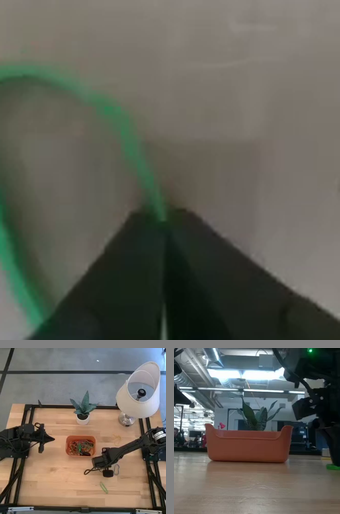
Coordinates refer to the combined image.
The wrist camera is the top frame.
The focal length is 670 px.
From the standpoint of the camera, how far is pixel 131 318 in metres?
0.072

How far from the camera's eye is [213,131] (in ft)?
0.317

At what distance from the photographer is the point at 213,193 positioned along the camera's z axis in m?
0.100

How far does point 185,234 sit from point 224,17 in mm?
31

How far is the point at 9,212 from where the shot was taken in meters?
0.098

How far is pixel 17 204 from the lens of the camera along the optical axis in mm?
98

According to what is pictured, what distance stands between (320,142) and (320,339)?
36 mm

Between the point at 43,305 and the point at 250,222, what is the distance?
1.37 inches

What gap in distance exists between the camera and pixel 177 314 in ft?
0.299

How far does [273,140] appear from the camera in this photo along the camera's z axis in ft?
0.322

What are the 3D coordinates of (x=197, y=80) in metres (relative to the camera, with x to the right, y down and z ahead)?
(0.003, -0.012, 0.093)

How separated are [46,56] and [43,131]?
0.011 metres

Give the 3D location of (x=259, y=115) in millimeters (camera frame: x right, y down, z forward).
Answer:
(12, -8, 96)

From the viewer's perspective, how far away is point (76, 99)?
3.65 inches

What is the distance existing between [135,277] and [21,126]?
2.8 cm

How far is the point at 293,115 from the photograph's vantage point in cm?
9.7

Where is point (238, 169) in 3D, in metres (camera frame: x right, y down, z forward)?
(0.010, 0.000, 0.099)
